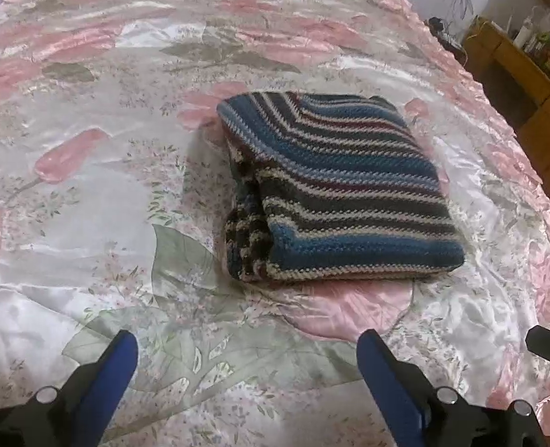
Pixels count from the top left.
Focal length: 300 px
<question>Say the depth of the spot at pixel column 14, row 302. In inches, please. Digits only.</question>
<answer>7.4</answer>
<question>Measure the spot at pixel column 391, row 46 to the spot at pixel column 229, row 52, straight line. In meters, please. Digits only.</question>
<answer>0.509</answer>
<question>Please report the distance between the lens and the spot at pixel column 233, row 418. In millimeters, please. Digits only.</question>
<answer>205</answer>
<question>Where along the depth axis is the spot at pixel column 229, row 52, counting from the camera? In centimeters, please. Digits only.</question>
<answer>52.5</answer>
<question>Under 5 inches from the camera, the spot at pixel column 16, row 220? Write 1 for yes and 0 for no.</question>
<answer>0</answer>
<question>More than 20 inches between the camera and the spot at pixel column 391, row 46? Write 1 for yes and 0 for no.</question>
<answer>1</answer>
